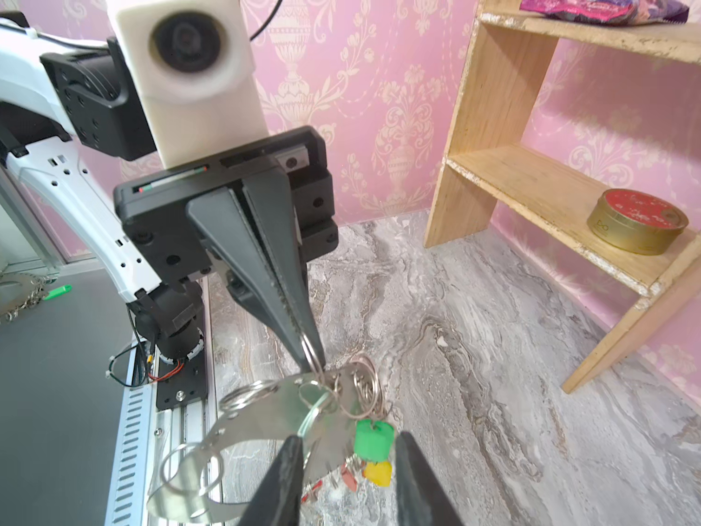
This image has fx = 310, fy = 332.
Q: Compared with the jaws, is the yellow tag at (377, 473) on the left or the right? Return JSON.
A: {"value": "right"}
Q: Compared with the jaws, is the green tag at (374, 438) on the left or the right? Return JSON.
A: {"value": "right"}
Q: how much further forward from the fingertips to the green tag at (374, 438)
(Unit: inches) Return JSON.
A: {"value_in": 0.8}
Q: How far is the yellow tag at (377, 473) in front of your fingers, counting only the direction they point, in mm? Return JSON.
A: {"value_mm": 126}
